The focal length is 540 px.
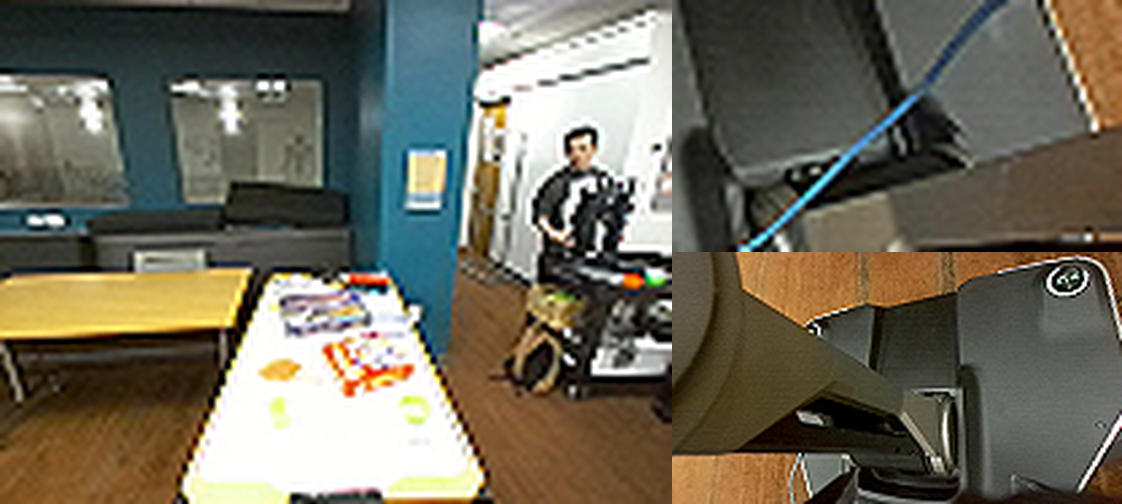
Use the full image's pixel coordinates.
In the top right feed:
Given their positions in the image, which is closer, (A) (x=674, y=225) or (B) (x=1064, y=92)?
(A) (x=674, y=225)

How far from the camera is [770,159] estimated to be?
1.476 ft

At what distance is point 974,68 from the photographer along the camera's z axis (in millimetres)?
572

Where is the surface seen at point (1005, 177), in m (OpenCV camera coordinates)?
(0.039, 0.019, 0.212)

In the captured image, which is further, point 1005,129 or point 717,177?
point 1005,129

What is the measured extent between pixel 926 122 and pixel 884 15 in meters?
0.11

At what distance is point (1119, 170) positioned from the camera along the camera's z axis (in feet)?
0.56

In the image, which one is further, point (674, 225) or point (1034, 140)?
point (1034, 140)

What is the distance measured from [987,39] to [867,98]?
6.04 inches

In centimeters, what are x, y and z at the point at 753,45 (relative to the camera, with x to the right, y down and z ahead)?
(-13.2, -7.5, 48.5)

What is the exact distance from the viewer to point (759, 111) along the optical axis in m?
0.46

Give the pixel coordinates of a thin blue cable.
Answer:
(897, 116)

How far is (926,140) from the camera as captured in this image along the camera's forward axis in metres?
0.51

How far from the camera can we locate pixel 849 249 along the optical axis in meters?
0.30

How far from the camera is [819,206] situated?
0.34 meters

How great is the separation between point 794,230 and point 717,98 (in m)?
0.17

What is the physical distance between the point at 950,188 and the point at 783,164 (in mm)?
245

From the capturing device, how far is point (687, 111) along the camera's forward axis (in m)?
0.40
